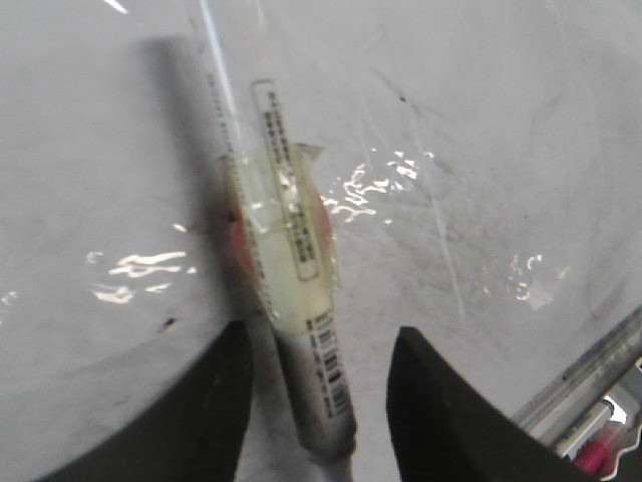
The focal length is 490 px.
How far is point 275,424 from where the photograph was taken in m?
0.14

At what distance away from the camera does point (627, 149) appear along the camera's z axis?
10.74 inches

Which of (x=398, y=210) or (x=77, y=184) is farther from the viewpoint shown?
(x=398, y=210)

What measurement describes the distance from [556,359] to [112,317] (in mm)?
186

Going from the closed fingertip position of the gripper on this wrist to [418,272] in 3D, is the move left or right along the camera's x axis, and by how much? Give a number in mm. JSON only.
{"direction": "right", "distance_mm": 34}

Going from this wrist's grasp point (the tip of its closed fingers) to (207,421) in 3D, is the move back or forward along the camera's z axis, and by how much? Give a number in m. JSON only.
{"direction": "back", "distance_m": 0.042}

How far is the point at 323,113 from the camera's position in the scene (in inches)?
5.98

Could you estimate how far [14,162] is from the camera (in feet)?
0.34

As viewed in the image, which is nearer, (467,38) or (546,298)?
(467,38)

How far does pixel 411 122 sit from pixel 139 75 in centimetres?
9.3

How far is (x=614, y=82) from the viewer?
0.884 ft

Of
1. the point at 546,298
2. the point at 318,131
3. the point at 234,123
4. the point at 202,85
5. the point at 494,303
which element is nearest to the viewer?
the point at 234,123

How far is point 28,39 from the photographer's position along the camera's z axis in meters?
0.11

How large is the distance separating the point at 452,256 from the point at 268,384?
85 mm

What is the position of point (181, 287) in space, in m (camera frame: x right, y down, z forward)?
(-0.035, 0.017, 0.123)

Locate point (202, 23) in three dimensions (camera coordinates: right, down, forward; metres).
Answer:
(-0.026, -0.043, 0.110)

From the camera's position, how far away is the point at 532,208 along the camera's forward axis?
215mm

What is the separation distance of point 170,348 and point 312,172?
0.207 ft

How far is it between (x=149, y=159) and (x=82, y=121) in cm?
1.6

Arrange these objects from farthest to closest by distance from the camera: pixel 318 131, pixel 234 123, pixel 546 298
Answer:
pixel 546 298
pixel 318 131
pixel 234 123

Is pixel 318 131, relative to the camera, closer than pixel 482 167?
Yes

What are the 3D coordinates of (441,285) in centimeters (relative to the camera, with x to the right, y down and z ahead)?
(4.3, 2.3, 17.8)

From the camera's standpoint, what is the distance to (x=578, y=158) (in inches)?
9.50

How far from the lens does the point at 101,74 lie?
0.378 feet

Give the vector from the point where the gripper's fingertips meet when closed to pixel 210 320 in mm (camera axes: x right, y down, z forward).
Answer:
(-28, -7, 10)

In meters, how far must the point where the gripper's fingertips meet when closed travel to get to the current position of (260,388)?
0.03
